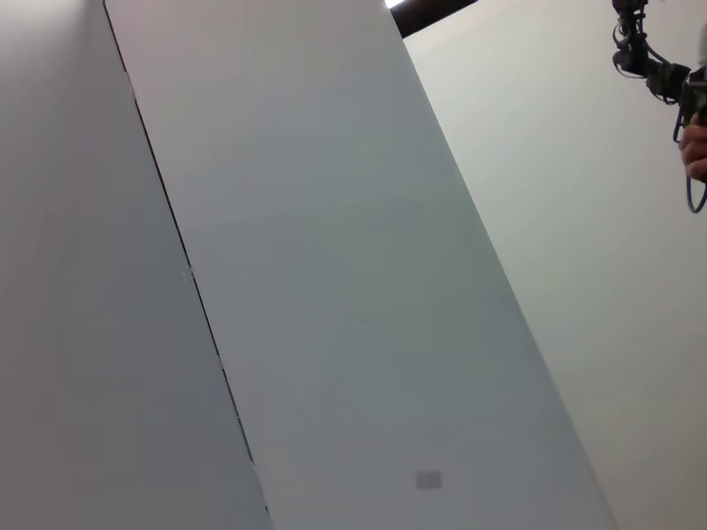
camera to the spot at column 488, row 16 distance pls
approx. 223.3 cm
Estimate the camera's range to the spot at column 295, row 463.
approx. 84.9 cm
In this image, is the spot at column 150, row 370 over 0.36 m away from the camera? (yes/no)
yes
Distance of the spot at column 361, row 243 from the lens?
approx. 91.5 cm
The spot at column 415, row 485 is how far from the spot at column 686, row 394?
approx. 126.0 cm
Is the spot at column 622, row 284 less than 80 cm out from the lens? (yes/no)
no
